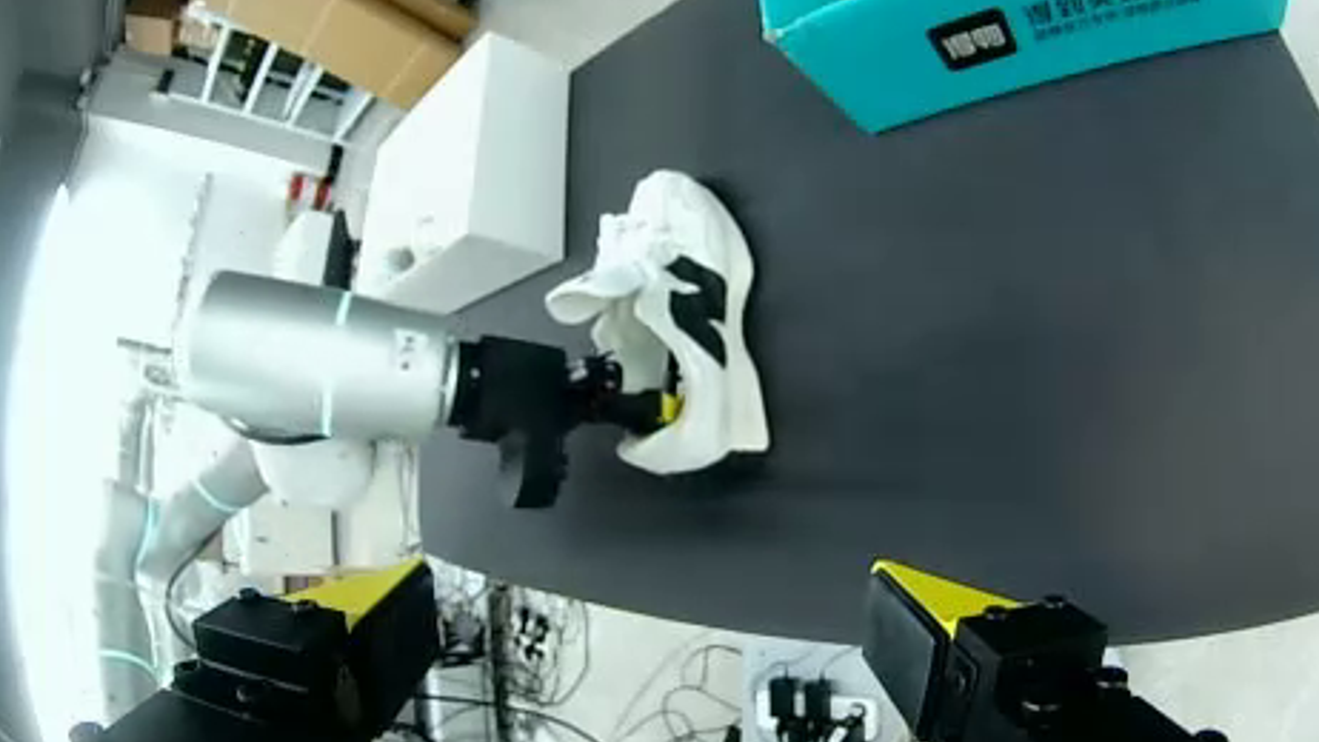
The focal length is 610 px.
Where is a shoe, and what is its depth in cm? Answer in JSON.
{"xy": [666, 286], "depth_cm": 46.9}
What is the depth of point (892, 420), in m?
0.43
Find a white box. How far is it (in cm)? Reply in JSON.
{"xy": [463, 212], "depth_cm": 64.1}
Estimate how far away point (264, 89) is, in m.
4.30
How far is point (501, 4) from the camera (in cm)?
304.9
